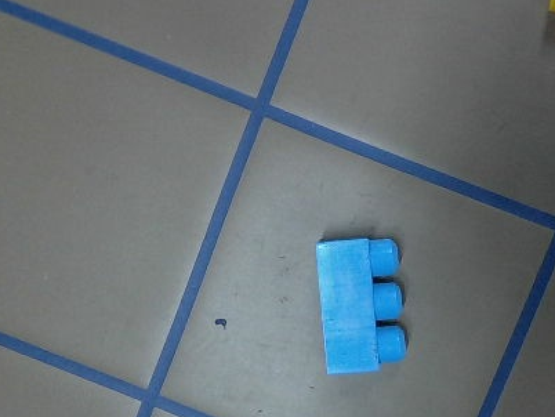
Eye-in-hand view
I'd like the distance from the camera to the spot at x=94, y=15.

50.2cm from the camera.

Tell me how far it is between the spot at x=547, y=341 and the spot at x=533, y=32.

My estimate is 22.7cm.

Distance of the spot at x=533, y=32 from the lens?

45.7cm.

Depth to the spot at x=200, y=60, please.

The spot at x=200, y=60 sits about 49.0cm away.

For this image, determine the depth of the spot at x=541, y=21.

Close to 45.6cm.

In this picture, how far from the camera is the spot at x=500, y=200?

46.0cm or so.

